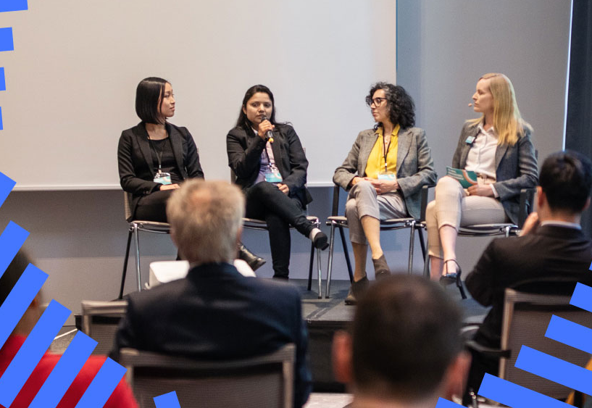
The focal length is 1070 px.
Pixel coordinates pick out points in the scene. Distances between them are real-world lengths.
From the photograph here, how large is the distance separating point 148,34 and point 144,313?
164 inches

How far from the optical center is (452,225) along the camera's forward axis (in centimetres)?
589

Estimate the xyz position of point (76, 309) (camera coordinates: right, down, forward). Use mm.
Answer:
(-1433, 686, 7030)

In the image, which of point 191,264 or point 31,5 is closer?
point 191,264

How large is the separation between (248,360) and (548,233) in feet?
4.27

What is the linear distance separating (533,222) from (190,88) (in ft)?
10.9

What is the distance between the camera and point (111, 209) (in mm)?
6936

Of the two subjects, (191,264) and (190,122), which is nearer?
(191,264)

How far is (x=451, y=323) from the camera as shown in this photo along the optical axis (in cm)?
149

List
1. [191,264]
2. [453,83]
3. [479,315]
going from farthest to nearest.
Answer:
[453,83] > [479,315] > [191,264]

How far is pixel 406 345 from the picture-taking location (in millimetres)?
1466

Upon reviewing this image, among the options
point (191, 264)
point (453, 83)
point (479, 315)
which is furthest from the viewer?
point (453, 83)

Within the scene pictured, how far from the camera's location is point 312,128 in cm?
680

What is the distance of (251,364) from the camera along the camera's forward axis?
8.31ft

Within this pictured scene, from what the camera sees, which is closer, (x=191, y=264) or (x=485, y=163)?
(x=191, y=264)

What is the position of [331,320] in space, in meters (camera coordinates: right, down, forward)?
(0.17, 0.54, 5.04)

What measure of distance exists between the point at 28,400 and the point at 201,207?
2.83 feet

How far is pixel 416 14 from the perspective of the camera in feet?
24.0

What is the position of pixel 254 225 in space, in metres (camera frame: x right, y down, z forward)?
(-0.25, 0.12, 6.48)

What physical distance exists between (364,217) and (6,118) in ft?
7.36

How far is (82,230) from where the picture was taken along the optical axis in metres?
6.92

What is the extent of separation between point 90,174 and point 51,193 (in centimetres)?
40

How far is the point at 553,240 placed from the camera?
340cm
